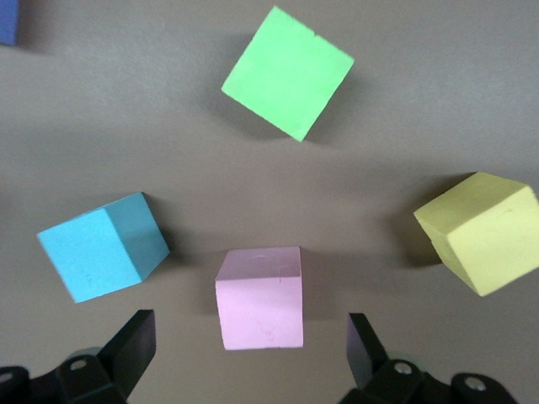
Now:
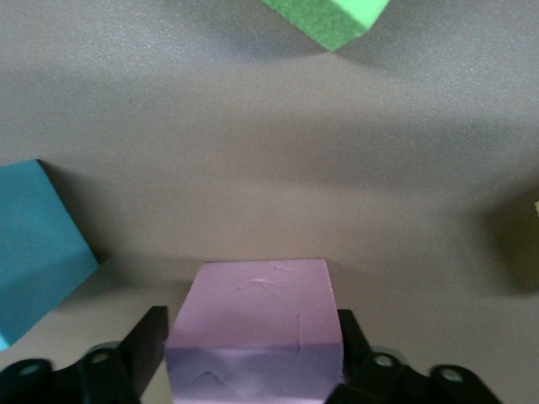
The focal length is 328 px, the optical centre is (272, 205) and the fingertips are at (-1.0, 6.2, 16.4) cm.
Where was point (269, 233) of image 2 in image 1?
[266, 232]
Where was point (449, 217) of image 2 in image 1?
[367, 220]
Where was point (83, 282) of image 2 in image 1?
[160, 262]
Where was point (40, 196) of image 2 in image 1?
[144, 211]
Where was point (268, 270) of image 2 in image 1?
[266, 252]
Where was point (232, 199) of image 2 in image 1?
[246, 213]
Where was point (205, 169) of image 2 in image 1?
[232, 196]
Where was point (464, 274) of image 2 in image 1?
[380, 254]
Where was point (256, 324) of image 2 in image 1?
[260, 272]
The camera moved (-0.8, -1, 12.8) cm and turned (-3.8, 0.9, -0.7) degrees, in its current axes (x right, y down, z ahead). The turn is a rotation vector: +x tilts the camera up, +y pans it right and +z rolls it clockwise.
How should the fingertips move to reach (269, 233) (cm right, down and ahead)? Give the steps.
Same point in image 1: (266, 232)
Lens distortion: small
Without the rotation = (266, 232) rotated by (3.8, -0.9, 0.7) degrees = (261, 210)
Shift in y = 210 - 233 = -23 px
Pixels from centre = 210 - 205 = 5 px
Depth = (focal length * move down - pixels from centre * move ahead) / shift = (328 * (-1) - 5 * 12.8) / (-23) = (-328 - 64) / (-23) = -392 / (-23) = 17.0 cm
Right of the camera = (x - centre x) * depth / focal length = (269 - 272) * 17.0 / 328 = -0.2 cm
Down from the camera = (y - centre y) * depth / focal length = (233 - 205) * 17.0 / 328 = 1.5 cm
Offset = (right, down, depth) - fingertips = (-0.2, 1.5, 17.0) - (-1.0, 6.2, 16.4) = (0.8, -4.7, 0.6) cm
Between the fingers? no
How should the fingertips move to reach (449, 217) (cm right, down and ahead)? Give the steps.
Same point in image 1: (367, 220)
Lens distortion: small
Without the rotation = (367, 220) rotated by (3.8, -0.9, 0.7) degrees = (361, 199)
Shift in x = 361 - 449 = -88 px
Pixels from centre = 361 - 272 = 89 px
Depth = (focal length * move right - pixels from centre * move ahead) / shift = (328 * (-0.8) - 89 * 12.8) / (-88) = (-262.4 - 1139.2) / (-88) = -1401.6 / (-88) = 15.9 cm
Right of the camera = (x - centre x) * depth / focal length = (449 - 272) * 15.9 / 328 = 8.6 cm
Down from the camera = (y - centre y) * depth / focal length = (217 - 205) * 15.9 / 328 = 0.6 cm
Offset = (right, down, depth) - fingertips = (8.6, 0.6, 15.9) - (-1.0, 6.2, 16.4) = (9.6, -5.6, -0.5) cm
Between the fingers? no
